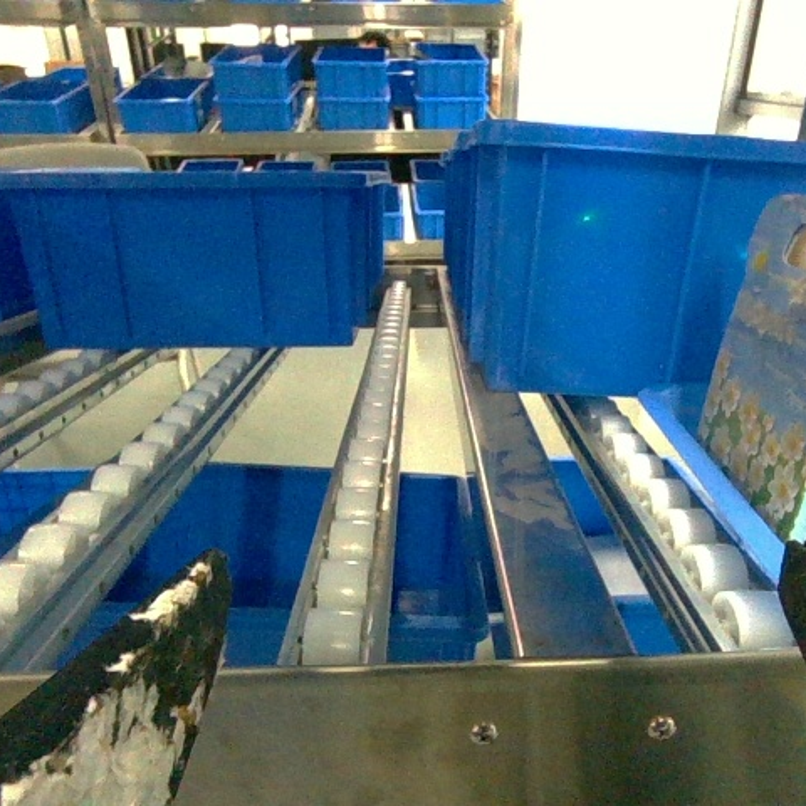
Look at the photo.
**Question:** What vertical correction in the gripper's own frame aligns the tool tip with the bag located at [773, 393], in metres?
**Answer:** down 0.080

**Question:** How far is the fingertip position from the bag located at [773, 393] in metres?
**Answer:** 0.257

